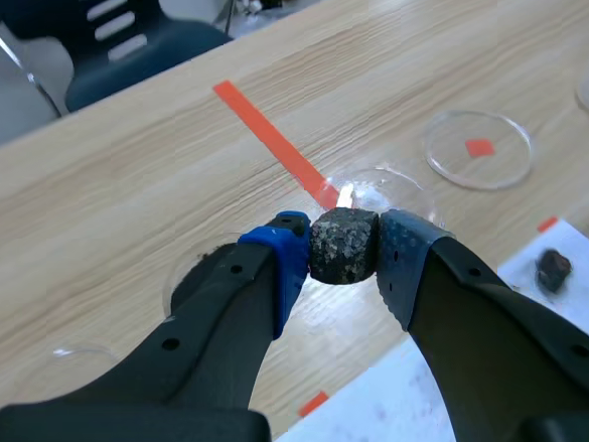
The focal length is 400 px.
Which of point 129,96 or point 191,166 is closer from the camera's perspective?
point 191,166

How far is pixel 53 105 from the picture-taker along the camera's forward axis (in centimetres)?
84.6

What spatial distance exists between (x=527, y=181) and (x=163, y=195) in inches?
12.10

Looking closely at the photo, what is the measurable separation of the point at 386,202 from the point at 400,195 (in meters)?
0.022

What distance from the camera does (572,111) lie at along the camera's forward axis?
1.179ft

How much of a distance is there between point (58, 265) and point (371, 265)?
0.921 ft

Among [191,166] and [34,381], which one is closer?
[34,381]

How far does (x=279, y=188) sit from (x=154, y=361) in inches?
10.86

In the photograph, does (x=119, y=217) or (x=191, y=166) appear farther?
(x=191, y=166)

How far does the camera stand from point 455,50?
1.405ft

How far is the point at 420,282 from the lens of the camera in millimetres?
112

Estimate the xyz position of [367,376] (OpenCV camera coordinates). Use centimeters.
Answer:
(4.6, 9.7, 24.4)

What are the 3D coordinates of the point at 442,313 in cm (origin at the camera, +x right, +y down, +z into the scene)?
(3.9, 2.4, 10.1)

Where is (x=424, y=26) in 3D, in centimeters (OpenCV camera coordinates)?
(15.2, -22.8, 46.0)

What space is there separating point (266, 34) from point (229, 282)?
0.454 meters

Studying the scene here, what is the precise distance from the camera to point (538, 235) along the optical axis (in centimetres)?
28.9

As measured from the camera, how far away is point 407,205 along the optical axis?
315 mm

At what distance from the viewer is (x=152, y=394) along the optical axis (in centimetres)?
6.3

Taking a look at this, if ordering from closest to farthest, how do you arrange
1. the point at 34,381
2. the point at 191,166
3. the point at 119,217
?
the point at 34,381 < the point at 119,217 < the point at 191,166

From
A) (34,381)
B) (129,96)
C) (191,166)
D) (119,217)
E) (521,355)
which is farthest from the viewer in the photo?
(129,96)

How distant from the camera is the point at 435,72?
1.345ft

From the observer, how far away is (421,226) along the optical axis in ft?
0.391

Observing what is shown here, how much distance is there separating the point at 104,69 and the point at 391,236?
1114 mm
